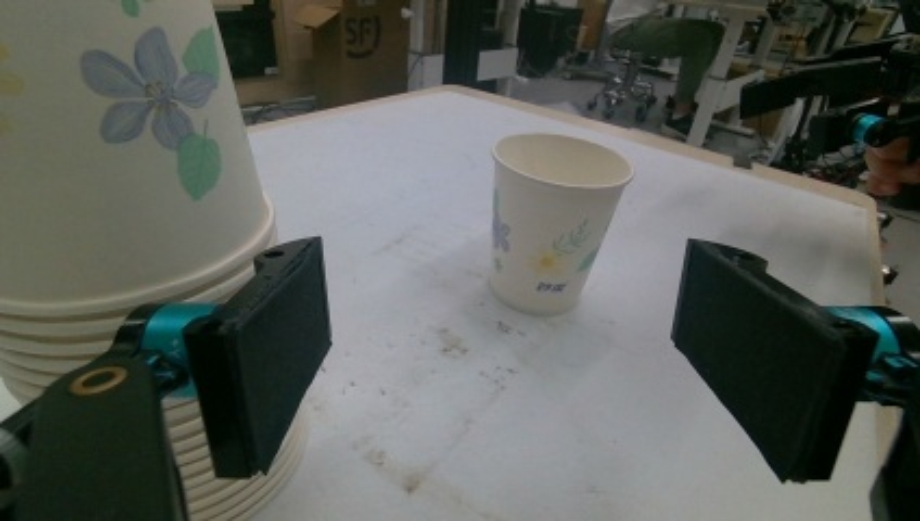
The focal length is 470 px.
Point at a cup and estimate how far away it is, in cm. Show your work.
Position in the image: (560, 166)
Edges: (558, 314), (563, 136)
Apparent span = √((563 − 558)² + (314 − 136)²) = 178 px
Actual span ≈ 9.9 cm
Distance from the camera = focal length × actual span ÷ apparent span = 470 × 9.9 ÷ 178 = 26.1 cm
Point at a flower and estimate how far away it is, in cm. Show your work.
Position in the image: (150, 90)
Edges: (112, 107), (206, 73)
Apparent span = √((206 − 112)² + (107 − 73)²) = 100 px
Actual span ≈ 1.9 cm
Distance from the camera = focal length × actual span ÷ apparent span = 470 × 1.9 ÷ 100 = 8.9 cm
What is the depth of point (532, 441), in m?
0.187
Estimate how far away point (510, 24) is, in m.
2.639
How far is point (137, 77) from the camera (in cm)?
8.6
